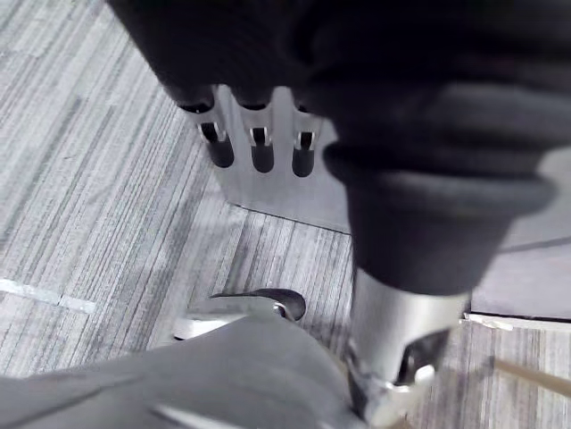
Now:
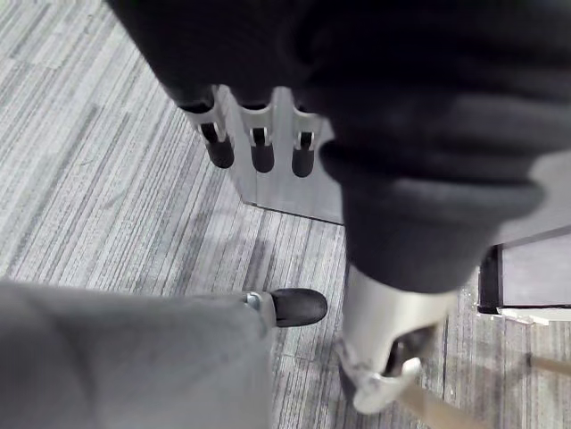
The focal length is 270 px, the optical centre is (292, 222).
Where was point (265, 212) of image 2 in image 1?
[249, 213]
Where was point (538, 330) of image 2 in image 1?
[503, 334]
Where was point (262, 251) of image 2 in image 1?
[245, 251]
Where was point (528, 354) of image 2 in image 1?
[492, 356]
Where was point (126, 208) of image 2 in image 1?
[109, 205]
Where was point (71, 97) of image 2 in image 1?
[54, 88]
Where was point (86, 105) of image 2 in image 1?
[69, 96]
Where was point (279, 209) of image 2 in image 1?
[263, 211]
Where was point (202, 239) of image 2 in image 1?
[186, 237]
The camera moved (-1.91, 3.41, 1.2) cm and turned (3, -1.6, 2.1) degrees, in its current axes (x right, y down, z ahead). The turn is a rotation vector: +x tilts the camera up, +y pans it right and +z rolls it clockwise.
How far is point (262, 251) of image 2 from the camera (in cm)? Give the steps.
Match in image 1: (245, 251)
Lens distortion: small
Without the rotation = (245, 251) rotated by (-3, 1.6, -2.1) degrees = (254, 267)
Shift in y = 267 - 251 = 16 px
Pixels from centre = 267 - 222 = 45 px
Depth = (focal length · move down - pixels from centre · move ahead) / shift = (270 · 3.41 - 45 · 1.2) / 16 = (920.7 - 54) / 16 = 866.7 / 16 = 54.2 cm
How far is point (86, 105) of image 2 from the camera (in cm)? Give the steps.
Match in image 1: (69, 96)
Lens distortion: small
Without the rotation = (69, 96) rotated by (-3, 1.6, -2.1) degrees = (82, 123)
Shift in y = 123 - 105 = 18 px
Pixels from centre = 123 - 222 = -99 px
Depth = (focal length · move down - pixels from centre · move ahead) / shift = (270 · 3.41 - (-99) · 1.2) / 18 = (920.7 - (-118.8)) / 18 = 1039.5 / 18 = 57.8 cm
